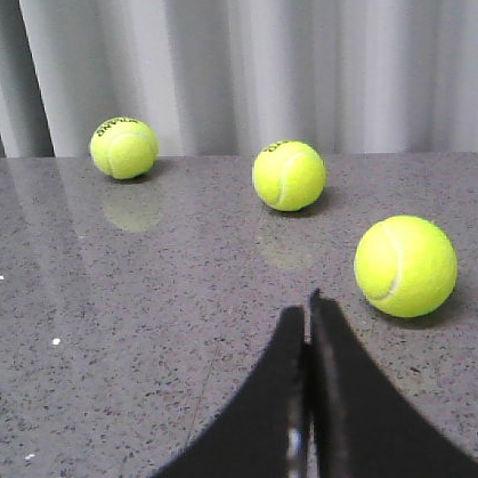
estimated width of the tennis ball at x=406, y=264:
6.7 centimetres
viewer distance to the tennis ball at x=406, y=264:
35.1 centimetres
